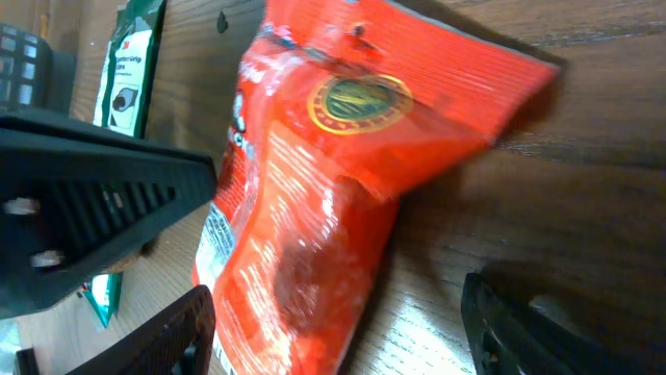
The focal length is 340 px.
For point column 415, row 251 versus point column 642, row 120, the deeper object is point column 415, row 251.
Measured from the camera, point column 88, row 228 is 124 mm away.
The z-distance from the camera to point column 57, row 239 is 120 mm.
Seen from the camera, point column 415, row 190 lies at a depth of 111 mm.
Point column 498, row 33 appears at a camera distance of 97 mm.
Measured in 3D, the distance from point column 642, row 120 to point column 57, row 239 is 177 mm.
